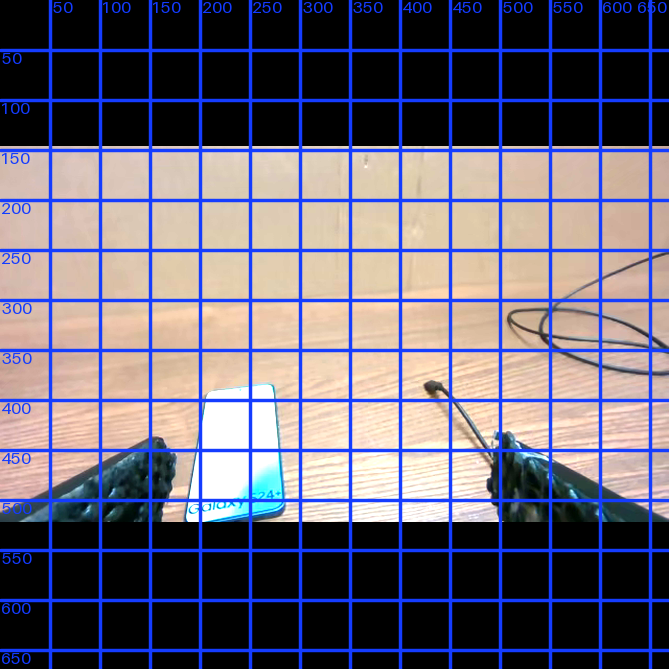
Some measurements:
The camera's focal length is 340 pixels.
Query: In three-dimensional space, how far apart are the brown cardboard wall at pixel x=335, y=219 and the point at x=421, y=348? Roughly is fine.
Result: ~27 cm
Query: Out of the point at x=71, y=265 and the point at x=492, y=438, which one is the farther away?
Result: the point at x=71, y=265
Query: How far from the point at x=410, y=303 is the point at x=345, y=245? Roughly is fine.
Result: ~16 cm
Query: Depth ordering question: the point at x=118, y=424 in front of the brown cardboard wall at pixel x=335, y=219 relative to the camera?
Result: yes
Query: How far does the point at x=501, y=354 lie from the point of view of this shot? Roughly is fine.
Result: ~47 cm
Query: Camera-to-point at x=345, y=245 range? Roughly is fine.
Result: ~61 cm
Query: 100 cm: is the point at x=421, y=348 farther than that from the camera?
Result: no
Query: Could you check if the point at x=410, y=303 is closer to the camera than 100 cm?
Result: yes
